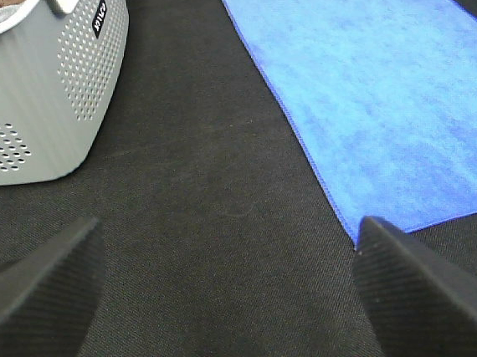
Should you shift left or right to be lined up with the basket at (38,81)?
left
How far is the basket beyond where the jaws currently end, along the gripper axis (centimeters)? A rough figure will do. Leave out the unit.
24
